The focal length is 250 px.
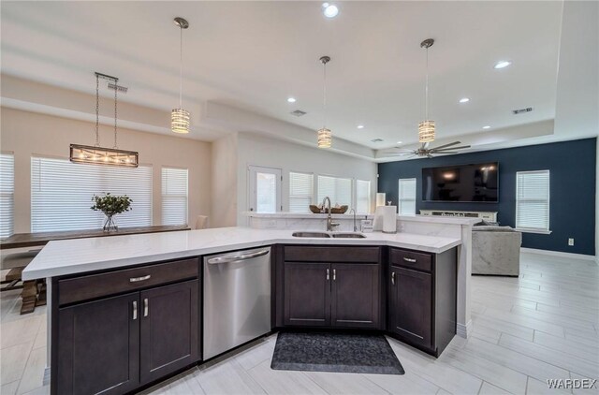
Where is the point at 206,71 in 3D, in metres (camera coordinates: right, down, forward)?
(-1.23, -1.67, 3.30)

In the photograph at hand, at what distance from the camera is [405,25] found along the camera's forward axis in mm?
2385

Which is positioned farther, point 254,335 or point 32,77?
point 32,77

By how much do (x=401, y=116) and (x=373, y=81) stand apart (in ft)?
5.99

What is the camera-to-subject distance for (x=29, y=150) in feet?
13.4

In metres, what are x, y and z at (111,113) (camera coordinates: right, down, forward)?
(-3.21, -1.43, 4.26)

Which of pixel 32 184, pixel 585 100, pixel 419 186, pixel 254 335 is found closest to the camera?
pixel 254 335

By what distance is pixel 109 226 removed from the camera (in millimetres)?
4316

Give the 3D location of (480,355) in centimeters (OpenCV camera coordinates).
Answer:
(154, 134, 212)

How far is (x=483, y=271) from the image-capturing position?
433 centimetres

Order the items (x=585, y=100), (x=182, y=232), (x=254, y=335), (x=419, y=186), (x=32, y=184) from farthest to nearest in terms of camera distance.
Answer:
(x=419, y=186) > (x=32, y=184) > (x=585, y=100) > (x=182, y=232) > (x=254, y=335)

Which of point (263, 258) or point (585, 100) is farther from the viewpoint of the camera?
point (585, 100)

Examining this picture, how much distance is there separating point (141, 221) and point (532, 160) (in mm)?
9282

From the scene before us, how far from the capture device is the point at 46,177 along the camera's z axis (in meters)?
4.26

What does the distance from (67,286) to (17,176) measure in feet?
13.9

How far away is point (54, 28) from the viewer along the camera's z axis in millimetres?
2459

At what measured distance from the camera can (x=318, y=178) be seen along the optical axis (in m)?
6.96

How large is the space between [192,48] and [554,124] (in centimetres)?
634

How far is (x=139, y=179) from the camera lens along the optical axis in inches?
207

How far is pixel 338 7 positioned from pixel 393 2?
1.51ft

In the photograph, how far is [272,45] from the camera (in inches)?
107

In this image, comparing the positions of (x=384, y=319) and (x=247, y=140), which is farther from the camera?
(x=247, y=140)

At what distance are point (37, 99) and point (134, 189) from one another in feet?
6.66
